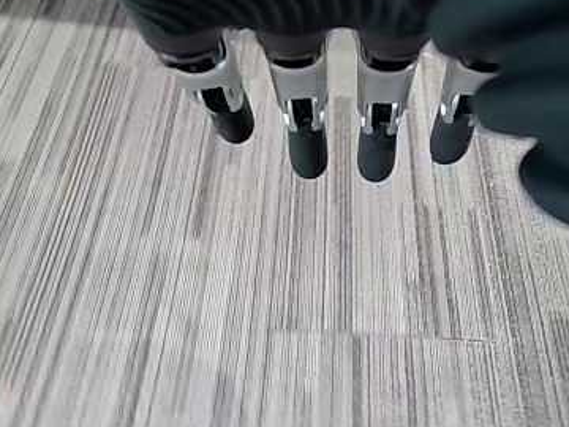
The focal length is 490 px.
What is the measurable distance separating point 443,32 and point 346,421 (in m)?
0.586

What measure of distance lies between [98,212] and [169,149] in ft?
0.441

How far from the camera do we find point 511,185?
73.1 centimetres

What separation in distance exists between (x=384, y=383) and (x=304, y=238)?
0.735ft

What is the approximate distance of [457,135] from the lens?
0.503 feet

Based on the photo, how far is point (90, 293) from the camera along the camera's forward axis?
66.5 cm

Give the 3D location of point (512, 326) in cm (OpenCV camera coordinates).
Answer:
(30.7, 15.3, 62.9)

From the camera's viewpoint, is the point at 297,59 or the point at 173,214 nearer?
the point at 297,59

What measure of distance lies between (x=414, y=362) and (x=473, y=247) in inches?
7.58

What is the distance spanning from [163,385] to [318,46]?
0.563 metres

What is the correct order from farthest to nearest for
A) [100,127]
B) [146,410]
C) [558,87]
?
1. [100,127]
2. [146,410]
3. [558,87]

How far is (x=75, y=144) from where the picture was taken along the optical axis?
771mm

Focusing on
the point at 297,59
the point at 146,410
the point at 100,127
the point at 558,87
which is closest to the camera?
the point at 558,87

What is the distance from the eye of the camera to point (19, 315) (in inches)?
25.71

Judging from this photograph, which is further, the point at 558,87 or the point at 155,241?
the point at 155,241

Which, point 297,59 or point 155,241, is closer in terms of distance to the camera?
point 297,59

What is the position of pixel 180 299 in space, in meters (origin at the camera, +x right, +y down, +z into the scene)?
(-0.131, 0.112, 0.659)

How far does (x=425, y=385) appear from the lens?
1.963ft

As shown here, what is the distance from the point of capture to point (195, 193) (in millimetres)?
731

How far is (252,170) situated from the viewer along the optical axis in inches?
29.48

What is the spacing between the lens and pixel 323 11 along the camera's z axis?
0.270ft

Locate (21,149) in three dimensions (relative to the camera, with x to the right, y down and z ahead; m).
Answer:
(-0.368, -0.089, 0.767)

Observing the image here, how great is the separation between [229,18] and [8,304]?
0.674 m
